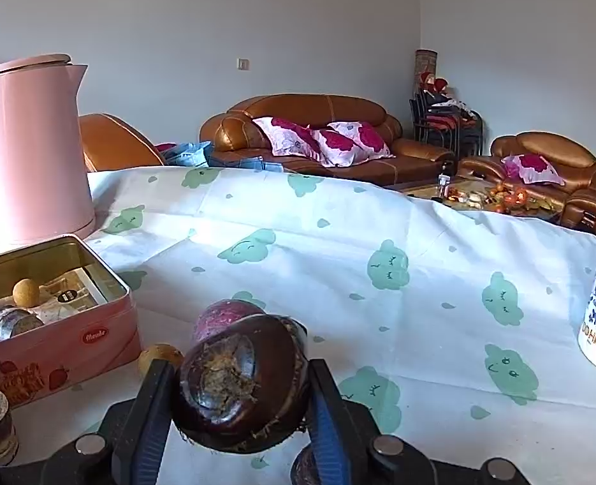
Determine whether point (292, 179) is positioned farther from the camera than point (48, 417). Answer yes or no.
Answer: Yes
Say which is nearer to the lens: point (501, 111) or point (526, 281).
Answer: Point (526, 281)
What's the straight distance from point (237, 177) over to point (176, 97)?
Answer: Around 2.420 m
When you look at this picture and think about how far things are from the camera, which would you say is nearer, point (237, 177) or point (413, 87)?
Answer: Point (237, 177)
Is point (176, 97) at less than 3.8 m from the camera? Answer yes or no.
Answer: Yes
Calculate the distance from point (526, 281) to point (48, 417).
Answer: Around 0.422 m
Estimate how far point (292, 179) lies from point (501, 111) in the physical scene.
Answer: Around 4.136 m
